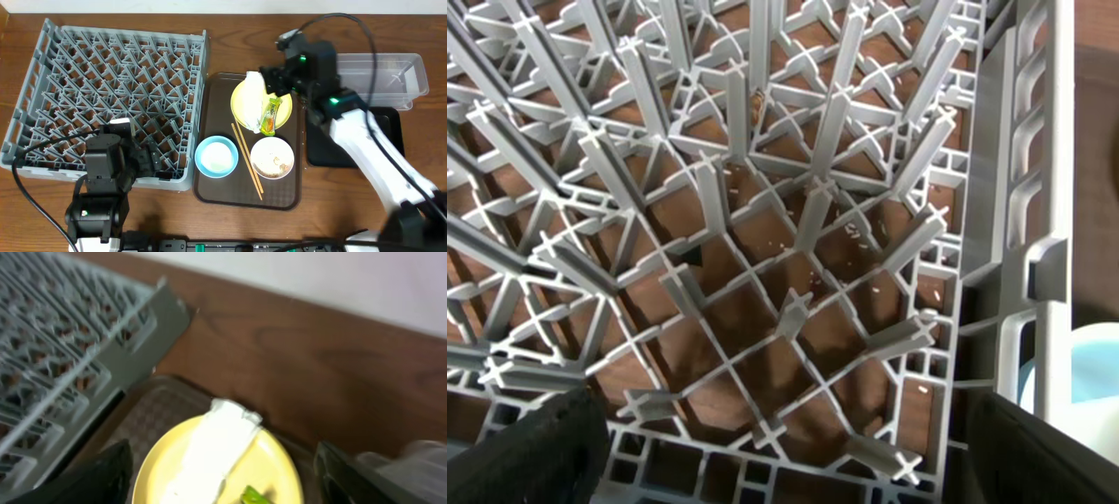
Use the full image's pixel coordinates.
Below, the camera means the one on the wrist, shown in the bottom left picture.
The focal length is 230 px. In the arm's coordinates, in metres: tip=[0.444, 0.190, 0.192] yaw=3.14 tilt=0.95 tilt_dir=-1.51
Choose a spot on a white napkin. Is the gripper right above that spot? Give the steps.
White napkin: pixel (213, 448)
Spot straight below the gripper: (237, 489)
Error right in the image ≈ -0.026 m
Error up in the image ≈ 0.042 m
Image right, in the arm's axes = (cos(yaw), sin(yaw)) = (cos(3.14), sin(3.14)) = (-1.000, 0.002)
Image up, in the arm's axes = (-sin(yaw), cos(yaw)) = (-0.002, -1.000)
Move = error right × image right + error up × image up = -0.026 × (-1.000, 0.002) + 0.042 × (-0.002, -1.000) = (0.026, -0.042) m
Target = tip + move = (0.444, 0.190) + (0.026, -0.042) = (0.470, 0.148) m
Length of the move = √(0.026² + (-0.042)²) = 0.049 m
Lined up (within 0.02 m)? 0.049 ≥ 0.02, so no
